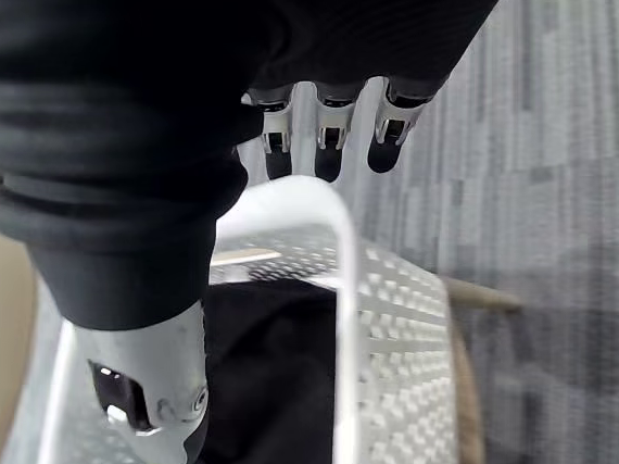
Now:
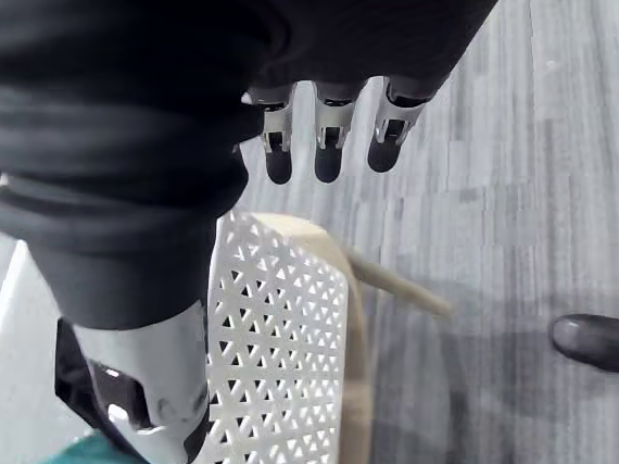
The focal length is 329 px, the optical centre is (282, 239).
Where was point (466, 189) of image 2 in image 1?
[538, 168]
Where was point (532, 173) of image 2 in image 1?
out of view
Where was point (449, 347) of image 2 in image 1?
[521, 342]
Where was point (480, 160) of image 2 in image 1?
[555, 132]
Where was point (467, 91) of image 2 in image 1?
[535, 50]
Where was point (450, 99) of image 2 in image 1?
[514, 61]
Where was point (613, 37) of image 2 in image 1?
out of view
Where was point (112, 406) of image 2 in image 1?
on the gripper
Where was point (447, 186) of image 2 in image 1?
[515, 165]
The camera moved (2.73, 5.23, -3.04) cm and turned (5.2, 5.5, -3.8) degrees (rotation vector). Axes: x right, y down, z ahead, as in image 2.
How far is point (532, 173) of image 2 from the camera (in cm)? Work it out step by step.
Same point in image 1: out of view, so can't triangulate
Depth ≈ 54.7 cm
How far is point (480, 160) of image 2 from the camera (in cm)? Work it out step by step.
Same point in image 1: (555, 132)
Lens distortion: small
With the camera's turn undone = (555, 132) rotated by (-5.2, -5.5, 3.8) degrees = (505, 186)
Shift in y = 186 - 160 = 26 px
Pixels from centre = 186 - 239 = -53 px
Depth = (focal length · move down - pixels from centre · move ahead) / shift = (329 · 5.23 - (-53) · (-3.04)) / 26 = (1720.67 - 161.12) / 26 = 1559.55 / 26 = 60.0 cm
